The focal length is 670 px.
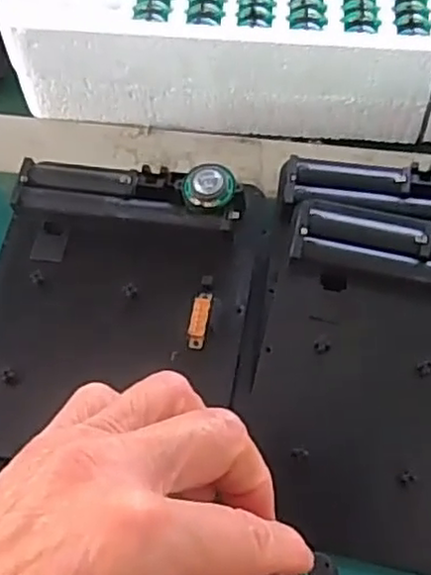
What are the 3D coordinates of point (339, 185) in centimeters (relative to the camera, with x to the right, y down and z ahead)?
(5.3, -4.4, 29.0)

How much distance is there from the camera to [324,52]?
31.2 centimetres

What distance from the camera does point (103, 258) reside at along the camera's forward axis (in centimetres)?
28.6

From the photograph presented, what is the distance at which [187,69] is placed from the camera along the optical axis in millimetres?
327

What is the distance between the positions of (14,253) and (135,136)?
99 mm

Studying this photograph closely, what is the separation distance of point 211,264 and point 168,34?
11.6 cm

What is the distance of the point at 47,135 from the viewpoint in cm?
35.5

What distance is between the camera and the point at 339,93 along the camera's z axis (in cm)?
33.1

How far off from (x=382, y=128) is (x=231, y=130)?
0.078 m

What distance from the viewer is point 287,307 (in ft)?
0.893

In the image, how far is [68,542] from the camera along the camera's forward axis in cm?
16.2

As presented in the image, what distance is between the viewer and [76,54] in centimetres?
32.4

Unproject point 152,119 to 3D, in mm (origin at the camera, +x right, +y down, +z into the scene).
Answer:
(-33, -88, 353)

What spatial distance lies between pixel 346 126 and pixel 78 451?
0.778ft

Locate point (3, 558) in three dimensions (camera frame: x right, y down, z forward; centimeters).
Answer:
(-5.3, 6.8, 16.8)

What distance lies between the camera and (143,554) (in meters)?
0.159
